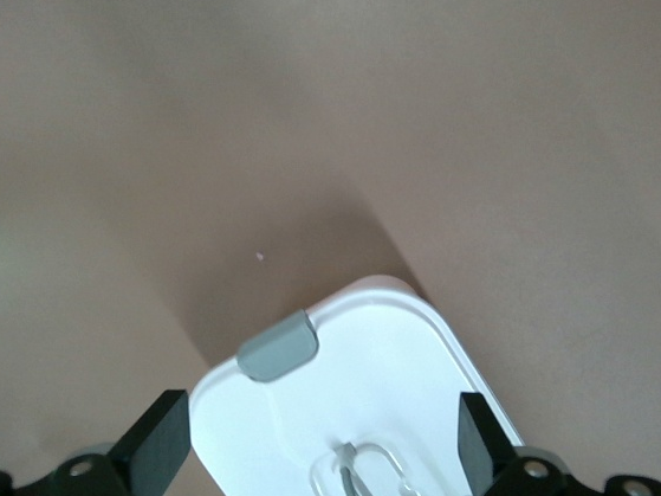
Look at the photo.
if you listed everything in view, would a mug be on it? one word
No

Does the grey clip at (279, 346) lie closer than 0.3 metres to the tips of the claw? (Y/N)
Y

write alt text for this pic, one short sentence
A white rounded plastic object with a grey clip-like tab sits between two dark gripper fingers on a beige surface.

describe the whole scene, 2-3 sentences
The wrist camera looks at a plain beige surface, with a white rounded plastic item at the bottom of the frame. It has a grey tab on one edge and a looped clear and grey part near the bottom. Dark gripper fingers sit on either side and a shadow falls just beyond the item.

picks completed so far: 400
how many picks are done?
400 picks

